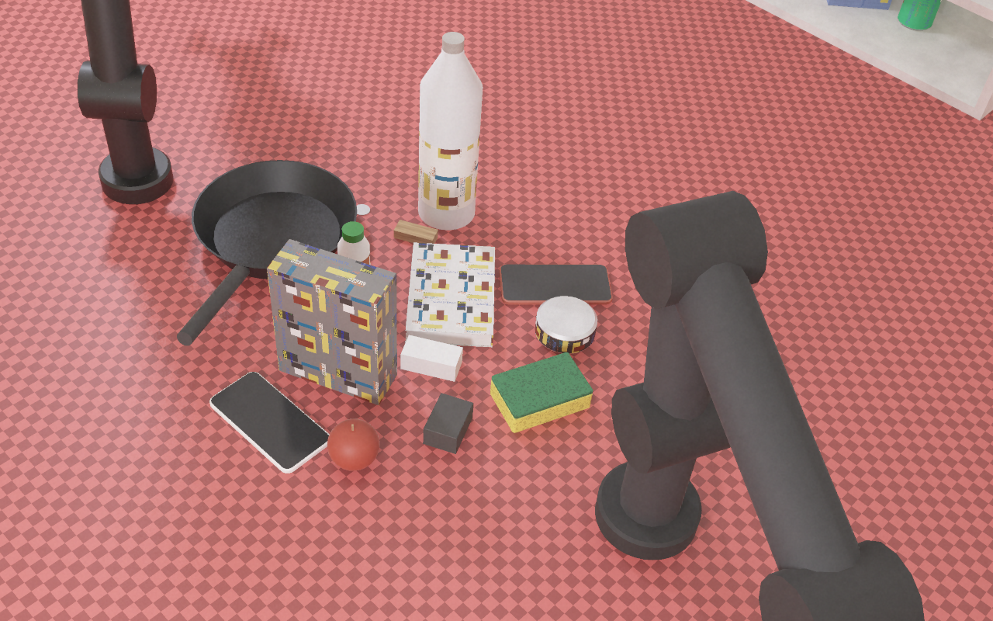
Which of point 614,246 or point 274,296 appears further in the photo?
point 614,246

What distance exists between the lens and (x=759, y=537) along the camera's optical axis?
1378 mm

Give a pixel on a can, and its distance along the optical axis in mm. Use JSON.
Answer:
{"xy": [565, 324], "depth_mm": 1555}

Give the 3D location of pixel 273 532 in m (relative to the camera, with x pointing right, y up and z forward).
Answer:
(-0.265, -0.264, 1.341)

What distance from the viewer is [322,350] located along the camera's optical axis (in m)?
1.45

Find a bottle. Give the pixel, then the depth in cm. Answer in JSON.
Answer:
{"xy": [449, 137], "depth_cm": 159.7}

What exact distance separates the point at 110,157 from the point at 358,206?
0.38m

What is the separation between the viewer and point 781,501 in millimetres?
1005

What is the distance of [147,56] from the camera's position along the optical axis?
1.99 metres

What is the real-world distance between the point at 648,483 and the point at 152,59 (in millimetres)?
1223

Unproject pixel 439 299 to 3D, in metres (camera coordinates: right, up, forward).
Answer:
(-0.080, 0.016, 1.587)

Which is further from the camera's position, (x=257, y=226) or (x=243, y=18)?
(x=243, y=18)

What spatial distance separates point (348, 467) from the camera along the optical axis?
1381 mm

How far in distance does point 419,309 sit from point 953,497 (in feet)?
2.43

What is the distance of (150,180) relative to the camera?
170.8 centimetres

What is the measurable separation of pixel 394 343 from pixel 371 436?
0.14 meters

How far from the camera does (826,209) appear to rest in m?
1.81

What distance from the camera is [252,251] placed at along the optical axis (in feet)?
5.45

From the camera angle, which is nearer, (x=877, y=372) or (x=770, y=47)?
(x=877, y=372)
